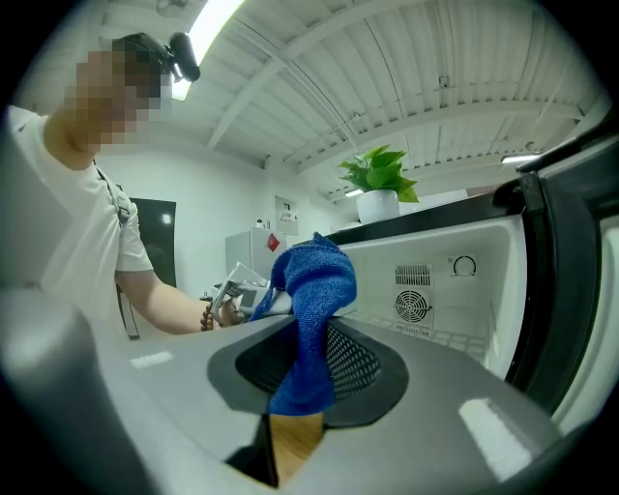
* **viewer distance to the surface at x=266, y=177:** 87.9 inches.
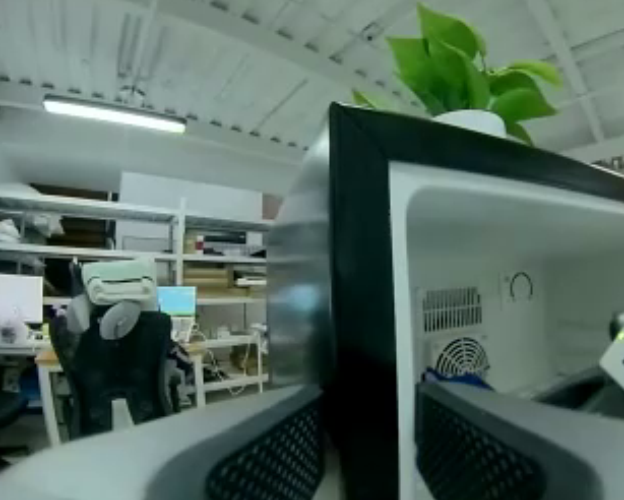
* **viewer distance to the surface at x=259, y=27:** 74.9 inches.
